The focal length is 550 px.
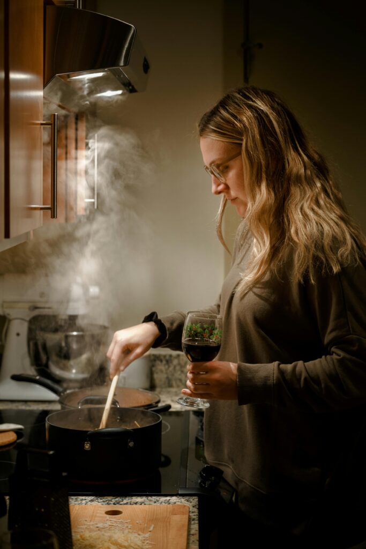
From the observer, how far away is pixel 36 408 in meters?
2.00

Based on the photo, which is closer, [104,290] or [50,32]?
[50,32]

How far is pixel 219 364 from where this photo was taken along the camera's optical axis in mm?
1183

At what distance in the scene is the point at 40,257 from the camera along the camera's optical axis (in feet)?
7.93

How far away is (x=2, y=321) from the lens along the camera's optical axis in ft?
7.48

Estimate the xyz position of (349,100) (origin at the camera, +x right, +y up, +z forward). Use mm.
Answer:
(672, 704, 2240)

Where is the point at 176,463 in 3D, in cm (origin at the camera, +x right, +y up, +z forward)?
(-2, -51, 150)

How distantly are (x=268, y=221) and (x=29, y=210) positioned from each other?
52 cm

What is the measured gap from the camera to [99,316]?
2441mm

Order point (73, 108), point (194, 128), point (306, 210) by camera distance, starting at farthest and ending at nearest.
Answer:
point (194, 128)
point (73, 108)
point (306, 210)

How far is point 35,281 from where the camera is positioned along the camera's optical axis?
241cm

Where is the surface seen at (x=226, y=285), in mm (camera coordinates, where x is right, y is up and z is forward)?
(110, -27, 1385)

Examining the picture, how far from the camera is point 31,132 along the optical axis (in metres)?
1.16

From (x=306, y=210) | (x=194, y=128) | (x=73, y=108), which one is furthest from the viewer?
(x=194, y=128)

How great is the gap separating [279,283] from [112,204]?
1.38 metres

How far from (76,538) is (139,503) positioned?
0.24 m

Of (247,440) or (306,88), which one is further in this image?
(306,88)

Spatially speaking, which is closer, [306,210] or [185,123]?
[306,210]

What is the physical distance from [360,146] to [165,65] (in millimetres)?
881

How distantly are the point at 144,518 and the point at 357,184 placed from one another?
1.63 m

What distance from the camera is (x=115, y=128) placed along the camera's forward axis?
239cm

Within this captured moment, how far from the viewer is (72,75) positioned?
4.82 feet

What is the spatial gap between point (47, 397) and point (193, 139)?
47.7 inches
